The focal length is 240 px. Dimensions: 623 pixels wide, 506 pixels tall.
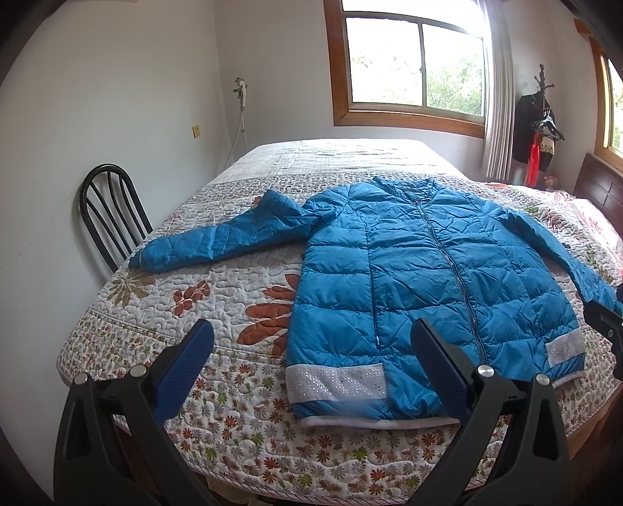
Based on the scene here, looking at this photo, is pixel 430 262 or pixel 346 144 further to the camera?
pixel 346 144

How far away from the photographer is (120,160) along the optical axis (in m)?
0.840

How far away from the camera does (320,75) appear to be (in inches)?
61.87

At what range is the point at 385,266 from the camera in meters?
0.337

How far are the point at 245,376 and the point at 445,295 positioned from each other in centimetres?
26.5

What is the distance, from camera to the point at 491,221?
42.2 centimetres

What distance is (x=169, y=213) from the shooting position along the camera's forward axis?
4.259 ft

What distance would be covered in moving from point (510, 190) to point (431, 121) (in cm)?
144.5

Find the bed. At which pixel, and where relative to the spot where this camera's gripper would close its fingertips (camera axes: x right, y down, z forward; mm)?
(218, 393), offset (-107, 122, 95)

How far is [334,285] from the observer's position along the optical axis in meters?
0.315

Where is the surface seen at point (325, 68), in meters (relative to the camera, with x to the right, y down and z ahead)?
(0.106, -1.553, 1.531)

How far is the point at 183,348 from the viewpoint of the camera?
0.082 m

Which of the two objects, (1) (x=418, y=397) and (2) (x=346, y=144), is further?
(2) (x=346, y=144)

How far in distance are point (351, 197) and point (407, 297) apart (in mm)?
313

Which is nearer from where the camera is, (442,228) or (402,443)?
(402,443)

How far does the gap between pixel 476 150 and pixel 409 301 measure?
90.42 inches

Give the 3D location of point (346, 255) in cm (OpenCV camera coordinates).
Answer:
(5.2, -0.1, 36.4)

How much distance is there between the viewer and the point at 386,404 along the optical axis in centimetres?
18.5
